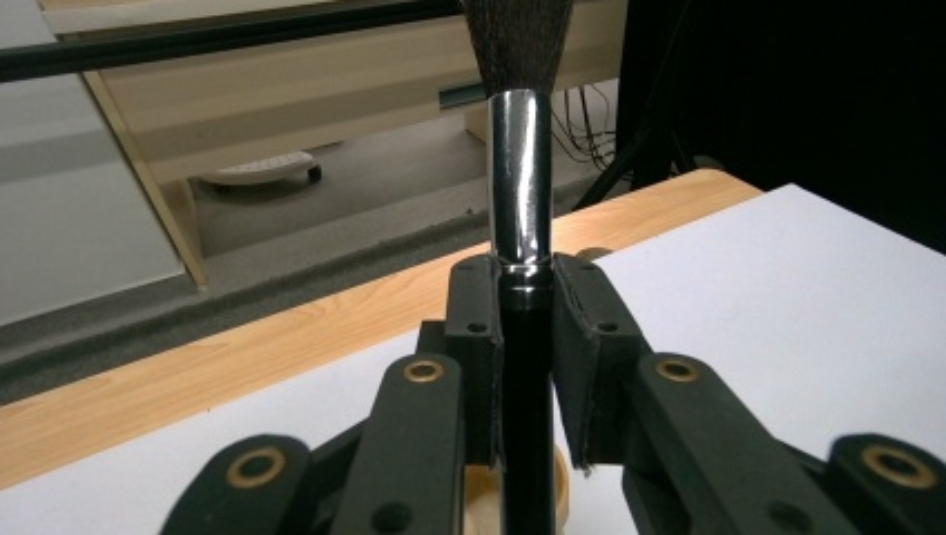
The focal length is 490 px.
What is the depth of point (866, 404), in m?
0.310
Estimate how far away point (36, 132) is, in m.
1.002
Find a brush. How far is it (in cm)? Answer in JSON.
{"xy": [516, 27], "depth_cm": 8.6}
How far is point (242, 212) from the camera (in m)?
1.681
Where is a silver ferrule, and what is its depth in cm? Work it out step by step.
Pixel: (520, 112)
Endpoints: (519, 90), (519, 308)
Size in pixels = 308 − 90 = 218 px
Actual size ≈ 4.0 cm
Distance = focal length × actual size / size in pixels = 490 × 4.0 / 218 = 9.0 cm
